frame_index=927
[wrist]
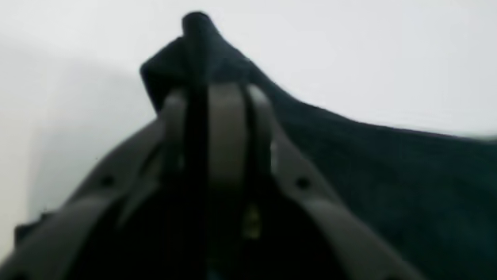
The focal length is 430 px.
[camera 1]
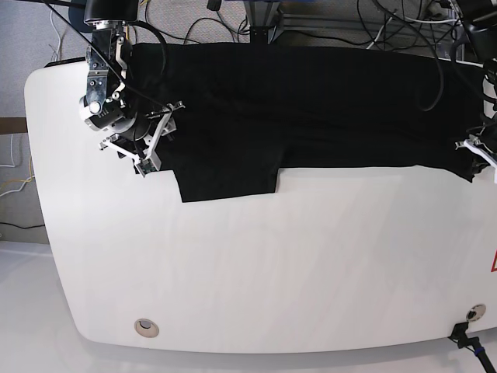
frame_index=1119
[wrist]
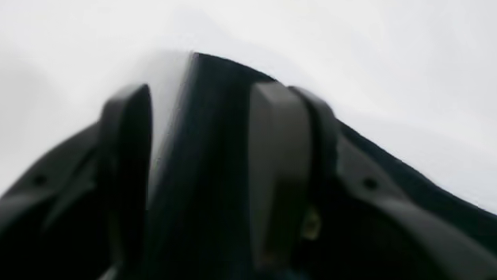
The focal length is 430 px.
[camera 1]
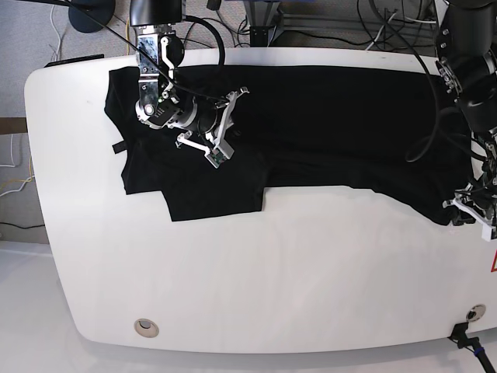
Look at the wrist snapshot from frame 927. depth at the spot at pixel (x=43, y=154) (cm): 15
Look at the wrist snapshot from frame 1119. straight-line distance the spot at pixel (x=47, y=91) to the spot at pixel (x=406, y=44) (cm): 16
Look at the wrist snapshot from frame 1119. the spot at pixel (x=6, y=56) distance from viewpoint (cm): 18
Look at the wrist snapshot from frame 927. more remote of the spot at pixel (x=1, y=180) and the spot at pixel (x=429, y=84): spot at pixel (x=429, y=84)
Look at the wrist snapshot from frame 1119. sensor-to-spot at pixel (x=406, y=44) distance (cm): 21
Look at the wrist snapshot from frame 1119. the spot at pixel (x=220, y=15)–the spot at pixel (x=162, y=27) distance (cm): 3
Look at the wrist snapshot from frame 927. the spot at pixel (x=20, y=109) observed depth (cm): 16
